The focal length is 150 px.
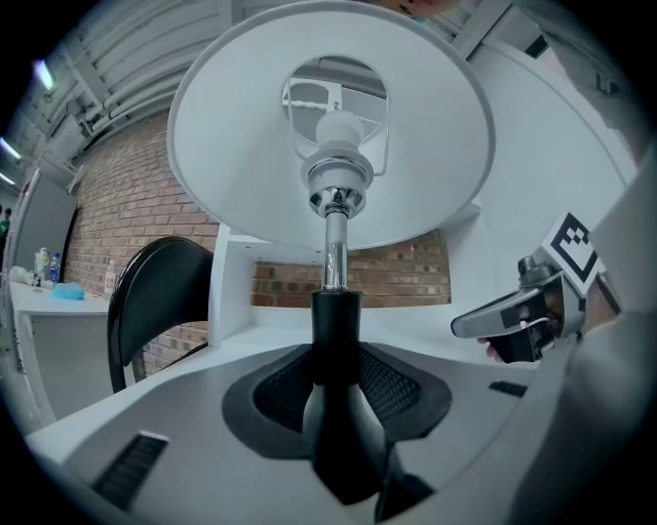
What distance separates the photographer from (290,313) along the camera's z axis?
0.53m

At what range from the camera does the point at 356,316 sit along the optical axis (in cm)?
9.8

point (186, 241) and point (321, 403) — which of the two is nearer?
point (321, 403)

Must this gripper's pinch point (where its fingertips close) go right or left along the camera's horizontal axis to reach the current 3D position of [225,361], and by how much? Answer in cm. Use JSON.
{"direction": "left", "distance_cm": 19.6}

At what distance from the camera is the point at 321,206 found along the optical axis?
109mm

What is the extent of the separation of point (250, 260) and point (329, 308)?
49.0cm

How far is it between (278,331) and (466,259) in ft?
2.90

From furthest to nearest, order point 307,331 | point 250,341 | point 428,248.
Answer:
1. point 428,248
2. point 307,331
3. point 250,341

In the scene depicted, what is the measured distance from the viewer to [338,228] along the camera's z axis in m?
0.11

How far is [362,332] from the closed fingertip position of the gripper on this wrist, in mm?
464

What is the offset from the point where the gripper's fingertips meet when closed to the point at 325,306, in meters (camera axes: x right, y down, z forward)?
(-0.011, -0.027, -0.014)

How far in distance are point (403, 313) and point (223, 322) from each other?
0.65 metres

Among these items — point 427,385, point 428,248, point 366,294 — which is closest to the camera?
point 427,385

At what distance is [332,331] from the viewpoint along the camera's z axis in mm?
93

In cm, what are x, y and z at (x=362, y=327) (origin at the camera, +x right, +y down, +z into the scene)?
(12.7, 24.5, 57.0)

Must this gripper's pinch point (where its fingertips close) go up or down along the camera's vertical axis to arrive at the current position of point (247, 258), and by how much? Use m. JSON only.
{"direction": "up", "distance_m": 0.072}

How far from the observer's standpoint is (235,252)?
0.37 meters

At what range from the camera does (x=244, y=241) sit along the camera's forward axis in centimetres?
32.5

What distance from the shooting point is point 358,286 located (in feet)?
2.21

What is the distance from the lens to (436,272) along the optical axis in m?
0.78

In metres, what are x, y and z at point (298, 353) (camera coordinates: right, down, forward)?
(-0.020, 0.055, 0.088)

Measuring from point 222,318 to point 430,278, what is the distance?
91.8 centimetres

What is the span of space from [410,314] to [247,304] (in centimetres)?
64.9

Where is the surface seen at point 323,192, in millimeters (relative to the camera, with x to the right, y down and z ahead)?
(-4, -52, 105)

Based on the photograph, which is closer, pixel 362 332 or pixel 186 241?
pixel 186 241

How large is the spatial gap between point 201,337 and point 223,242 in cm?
49.4

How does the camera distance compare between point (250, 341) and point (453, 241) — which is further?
point (453, 241)
